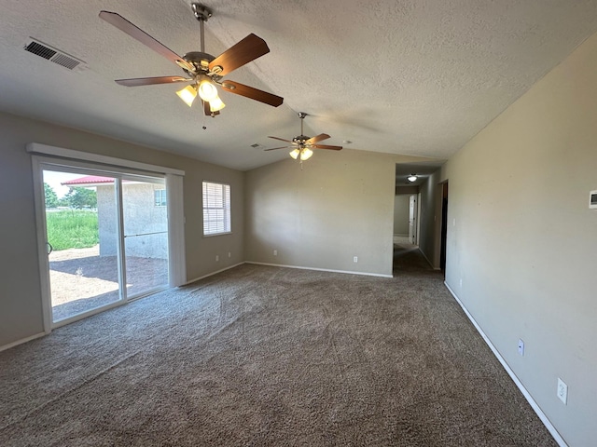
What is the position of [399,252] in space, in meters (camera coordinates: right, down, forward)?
(3.33, 0.97, 8.27)

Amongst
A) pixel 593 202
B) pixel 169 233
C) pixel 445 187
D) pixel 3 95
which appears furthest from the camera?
pixel 445 187

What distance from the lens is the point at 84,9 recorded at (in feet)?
5.31

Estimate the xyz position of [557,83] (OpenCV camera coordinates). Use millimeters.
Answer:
(1751, -950, 1700)

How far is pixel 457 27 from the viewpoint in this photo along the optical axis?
59.2 inches

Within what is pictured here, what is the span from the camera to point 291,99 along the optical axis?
3.07m

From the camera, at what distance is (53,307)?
3092 mm

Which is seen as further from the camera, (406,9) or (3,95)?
(3,95)

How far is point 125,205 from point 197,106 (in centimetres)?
199

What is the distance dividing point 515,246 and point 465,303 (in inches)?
69.1

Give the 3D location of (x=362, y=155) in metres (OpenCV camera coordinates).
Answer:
(1.40, -1.48, 5.50)

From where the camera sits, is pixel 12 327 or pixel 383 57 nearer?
pixel 383 57

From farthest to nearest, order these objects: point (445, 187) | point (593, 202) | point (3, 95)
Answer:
point (445, 187)
point (3, 95)
point (593, 202)

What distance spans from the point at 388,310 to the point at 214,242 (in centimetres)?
391

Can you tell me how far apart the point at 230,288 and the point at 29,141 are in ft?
10.8

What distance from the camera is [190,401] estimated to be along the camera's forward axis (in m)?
1.94

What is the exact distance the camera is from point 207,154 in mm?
4891

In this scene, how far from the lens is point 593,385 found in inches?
53.2

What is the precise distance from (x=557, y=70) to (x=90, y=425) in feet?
13.1

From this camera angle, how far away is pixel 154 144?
4.05m

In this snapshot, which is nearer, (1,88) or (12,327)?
(1,88)

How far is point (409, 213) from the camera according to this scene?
39.0 feet

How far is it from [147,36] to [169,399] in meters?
2.46
